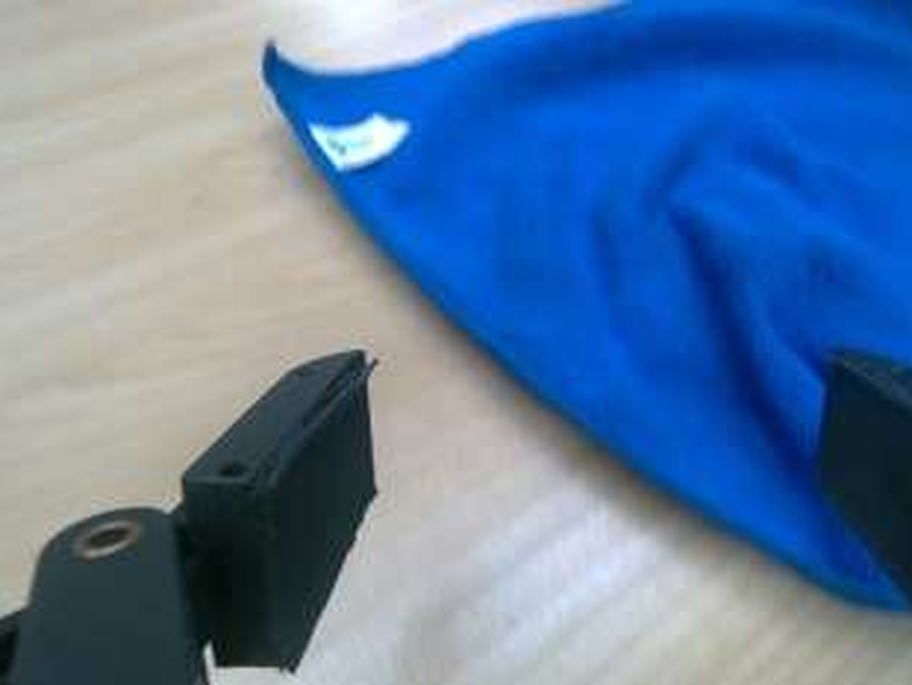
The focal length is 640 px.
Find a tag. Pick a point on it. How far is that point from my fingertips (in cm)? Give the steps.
Where the fingertips would meet: pixel (582, 395), depth ≈ 11.4 cm
Tag: pixel (360, 142), depth ≈ 22.7 cm
Forward = object depth - fingertip depth = 22.7 - 11.4 = 11.3 cm
Right of the fingertips ≈ -6.9 cm
Down from the fingertips ≈ -8.2 cm
Distance = sqrt(forward^2 + right^2 + down^2) = sqrt(11.3^2 + (-6.9)^2 + (-8.2)^2) = 15.6 cm
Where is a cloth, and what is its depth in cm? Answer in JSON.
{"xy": [728, 251], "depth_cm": 19.1}
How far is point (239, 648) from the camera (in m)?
0.069
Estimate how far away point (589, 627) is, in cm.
14.4
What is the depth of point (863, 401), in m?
0.088
